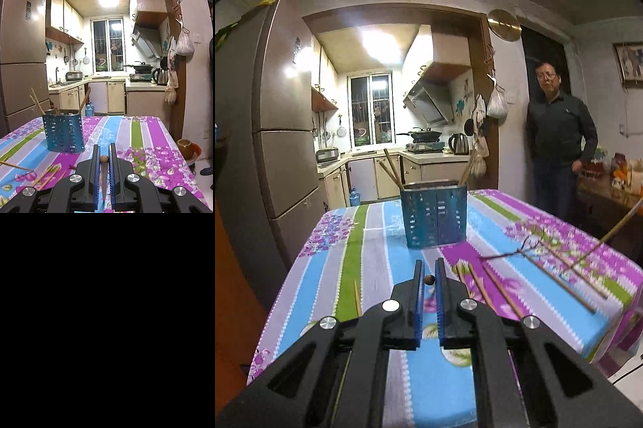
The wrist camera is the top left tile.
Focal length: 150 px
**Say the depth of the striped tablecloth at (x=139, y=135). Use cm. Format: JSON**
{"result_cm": 63}

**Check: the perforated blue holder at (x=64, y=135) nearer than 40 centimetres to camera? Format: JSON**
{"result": false}

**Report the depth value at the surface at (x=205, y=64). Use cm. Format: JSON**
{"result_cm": 125}

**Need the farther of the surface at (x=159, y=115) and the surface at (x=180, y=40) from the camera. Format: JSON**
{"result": "surface at (x=159, y=115)"}

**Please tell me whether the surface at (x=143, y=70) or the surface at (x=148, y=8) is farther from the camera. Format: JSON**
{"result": "surface at (x=143, y=70)"}

